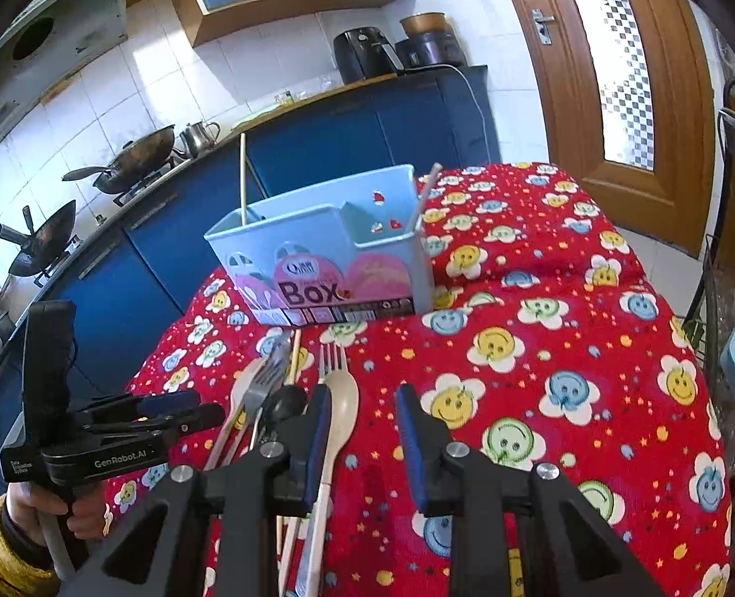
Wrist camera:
How far away does the spot at (127, 197) sit from the point where this was shot (m)? Digits only. 0.727
How far away does the spot at (366, 454) sit from the point where this was shot (m)? Digits only. 0.165
How far away does the spot at (333, 360) sit from the point where this was shot (m)? Digits only. 0.232
How far away does the spot at (539, 168) sit from the point where this was shot (m)? Digits only. 0.400
